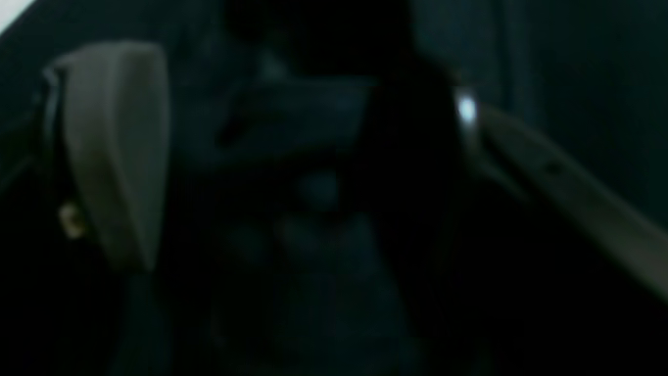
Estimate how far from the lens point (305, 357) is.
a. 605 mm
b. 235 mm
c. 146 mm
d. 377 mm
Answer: c
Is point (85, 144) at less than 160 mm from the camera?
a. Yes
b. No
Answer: a
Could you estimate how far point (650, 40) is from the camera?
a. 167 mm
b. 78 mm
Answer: a
